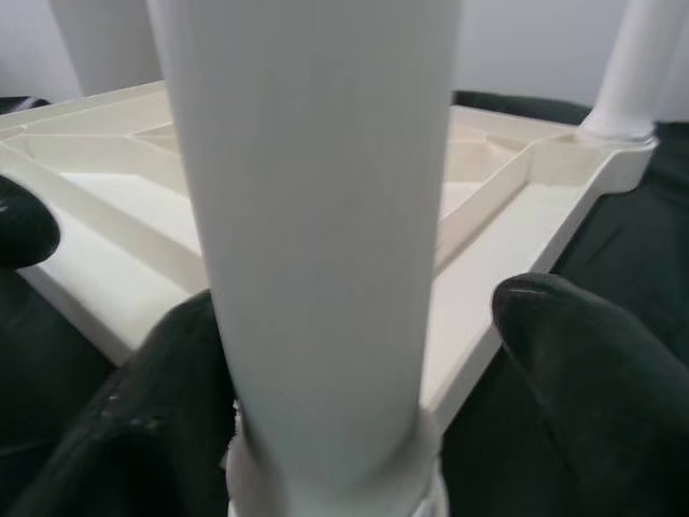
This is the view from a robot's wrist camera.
The camera is separated from the spot at pixel [291, 302] by 5.9cm.
Straight-line distance, the spot at pixel [528, 350] to the spot at pixel [291, 302]: 4.9cm.
For the spot at pixel [380, 222] versus the spot at pixel [528, 350], the deeper object is the spot at pixel [528, 350].
The straight-line distance between the spot at pixel [240, 349] and the spot at pixel [380, 222] is 2.9cm.
